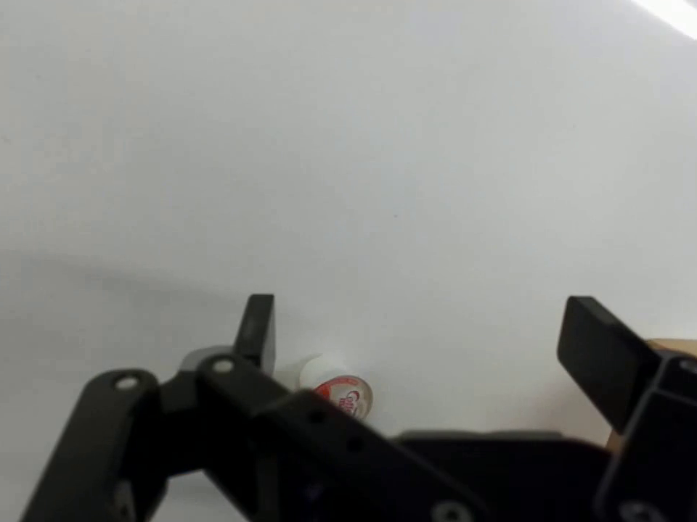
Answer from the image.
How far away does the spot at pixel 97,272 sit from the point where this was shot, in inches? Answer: 9.2
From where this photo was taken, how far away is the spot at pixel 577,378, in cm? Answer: 15.6
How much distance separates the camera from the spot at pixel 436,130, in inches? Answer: 10.7
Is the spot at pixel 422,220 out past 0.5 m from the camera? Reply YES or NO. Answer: NO
